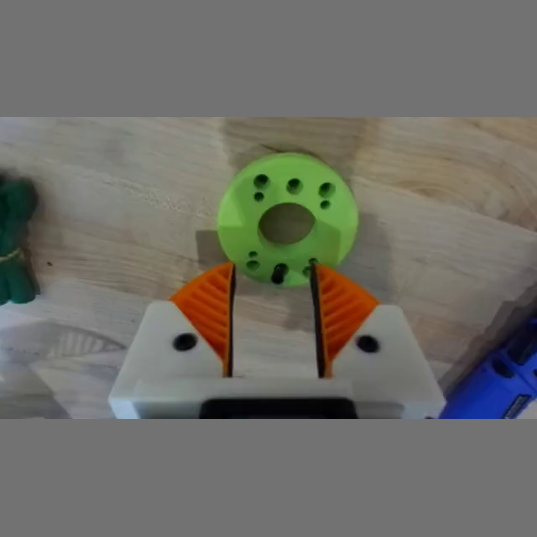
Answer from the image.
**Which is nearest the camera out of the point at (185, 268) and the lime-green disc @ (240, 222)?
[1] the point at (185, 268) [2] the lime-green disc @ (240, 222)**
[2] the lime-green disc @ (240, 222)

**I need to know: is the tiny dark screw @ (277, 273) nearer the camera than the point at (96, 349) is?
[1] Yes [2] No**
[1] Yes

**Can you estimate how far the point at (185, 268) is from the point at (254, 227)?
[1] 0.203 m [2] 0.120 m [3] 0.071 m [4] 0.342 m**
[3] 0.071 m

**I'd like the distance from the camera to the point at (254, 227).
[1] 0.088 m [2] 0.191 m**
[2] 0.191 m

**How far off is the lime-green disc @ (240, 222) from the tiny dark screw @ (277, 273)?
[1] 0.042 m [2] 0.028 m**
[1] 0.042 m

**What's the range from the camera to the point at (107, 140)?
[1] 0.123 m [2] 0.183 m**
[2] 0.183 m

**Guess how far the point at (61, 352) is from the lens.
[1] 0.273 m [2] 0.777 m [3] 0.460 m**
[1] 0.273 m

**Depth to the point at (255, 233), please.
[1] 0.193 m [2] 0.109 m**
[1] 0.193 m

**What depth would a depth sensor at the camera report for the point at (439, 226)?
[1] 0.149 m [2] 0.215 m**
[2] 0.215 m

